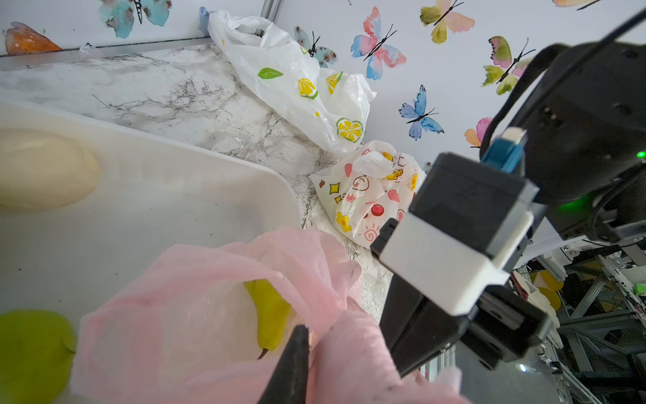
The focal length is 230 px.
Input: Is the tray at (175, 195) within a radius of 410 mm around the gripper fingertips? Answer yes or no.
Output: Yes
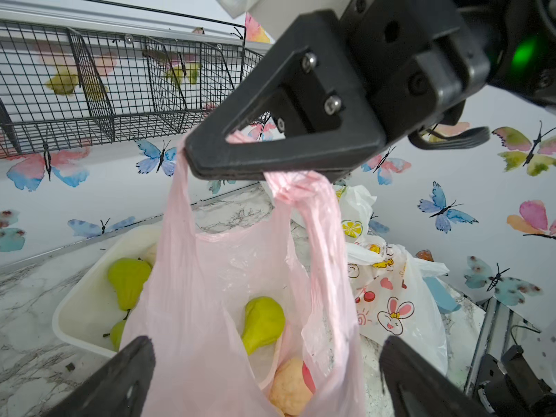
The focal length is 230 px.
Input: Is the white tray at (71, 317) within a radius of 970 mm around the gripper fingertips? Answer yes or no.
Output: Yes
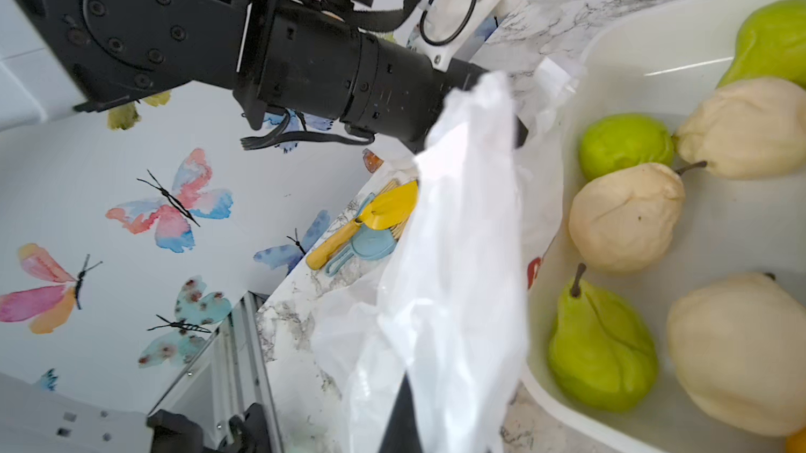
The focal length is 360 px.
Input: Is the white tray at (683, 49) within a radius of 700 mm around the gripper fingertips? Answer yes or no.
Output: Yes
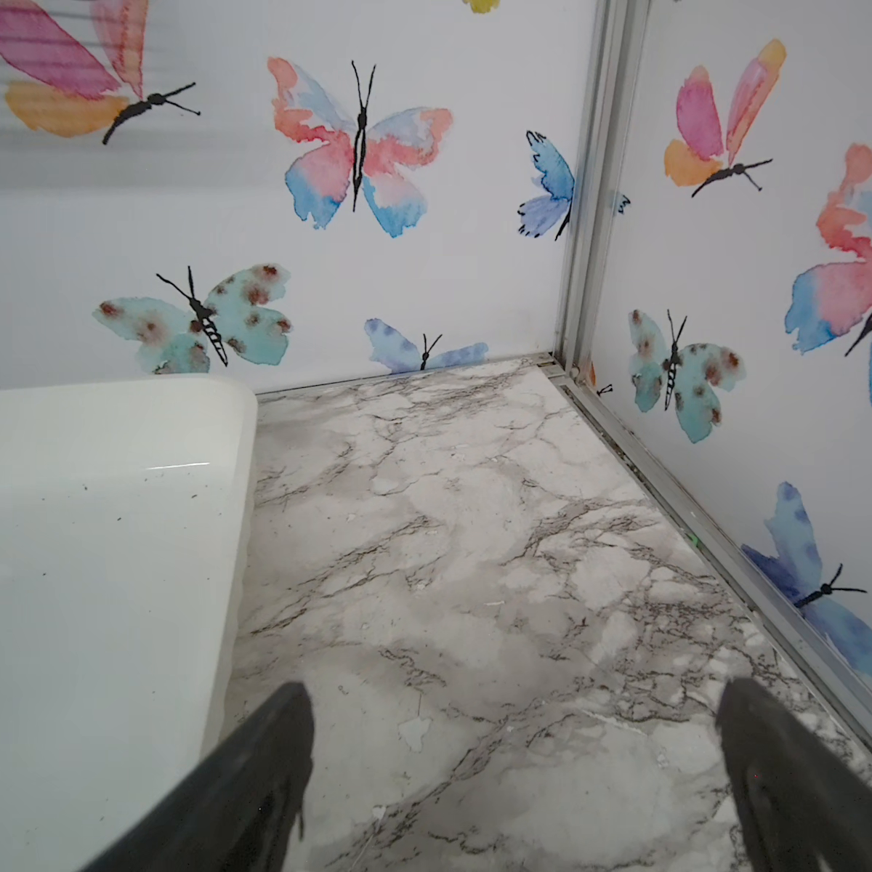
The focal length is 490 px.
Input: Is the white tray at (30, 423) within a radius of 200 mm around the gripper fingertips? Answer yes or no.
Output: No
